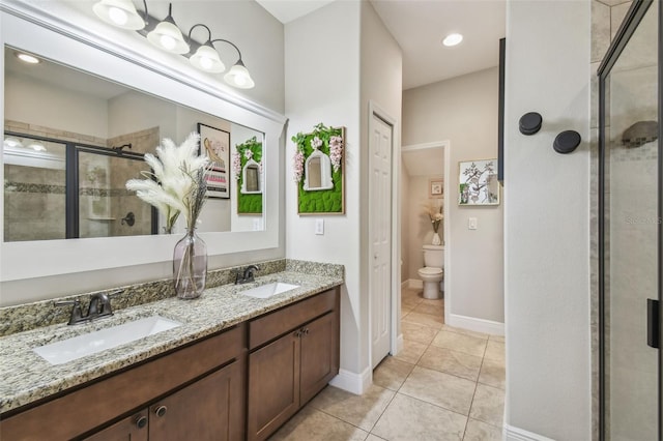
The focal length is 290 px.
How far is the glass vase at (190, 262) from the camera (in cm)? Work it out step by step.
Opposite edges: (192, 232), (187, 300)
True span ≈ 37.2 cm
Span in the image = √((192 - 187)² + (300 - 232)²) = 68 px
Distance = focal length · true span / span in the image = 290 · 37.2 / 68 = 158.6 cm
